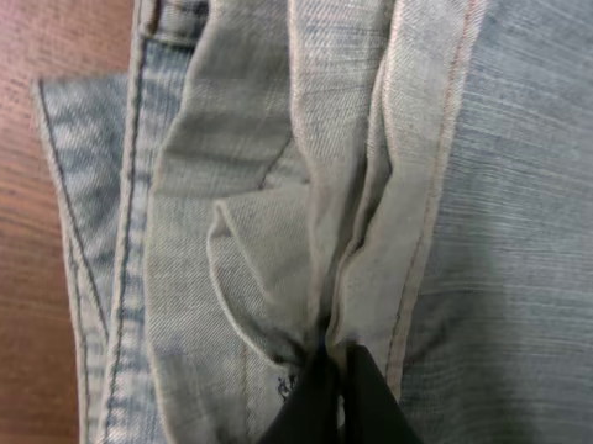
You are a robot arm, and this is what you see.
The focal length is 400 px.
Operator: Where does the shorts at x=567, y=185 lie vertically with respect to the gripper's line of approach, according to the wrist camera?
Robot: Up: 2.0 centimetres
Operator: what sideways move puts the gripper in line with the shorts at x=567, y=185?
Robot: Right: 8.4 centimetres
Operator: What's the camera depth reading for the shorts at x=567, y=185?
Robot: 14.8 centimetres
